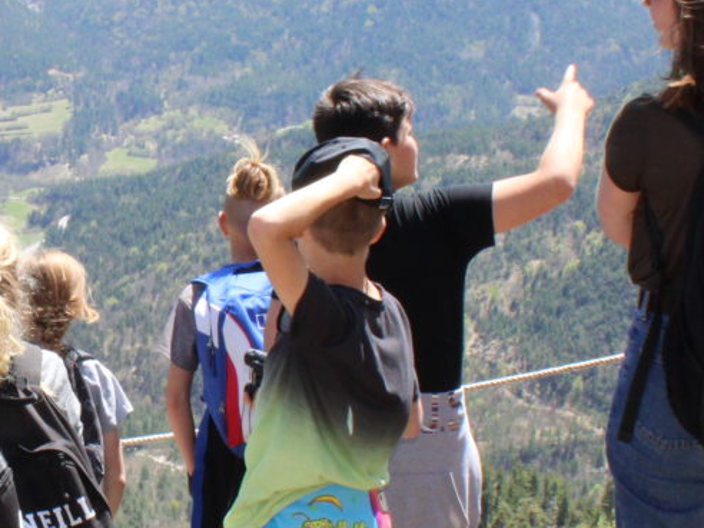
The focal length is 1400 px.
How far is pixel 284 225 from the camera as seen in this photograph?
3.12 meters

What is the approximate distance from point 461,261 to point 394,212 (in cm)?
28

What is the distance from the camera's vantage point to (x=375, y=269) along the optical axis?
3963mm

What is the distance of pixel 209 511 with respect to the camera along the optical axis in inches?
169

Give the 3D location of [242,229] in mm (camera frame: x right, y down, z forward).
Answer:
(-364, -113, 4647)

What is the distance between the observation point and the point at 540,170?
351 centimetres

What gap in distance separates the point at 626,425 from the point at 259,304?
107cm

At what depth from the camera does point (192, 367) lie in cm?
449

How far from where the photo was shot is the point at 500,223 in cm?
401

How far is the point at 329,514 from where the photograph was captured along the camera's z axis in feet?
11.6

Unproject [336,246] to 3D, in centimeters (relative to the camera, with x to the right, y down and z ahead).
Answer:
(-5, -4, 343)

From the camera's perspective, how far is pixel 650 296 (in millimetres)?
3505

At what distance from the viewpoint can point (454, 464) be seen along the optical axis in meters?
4.16

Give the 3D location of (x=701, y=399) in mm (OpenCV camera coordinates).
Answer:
(711, 290, 3298)
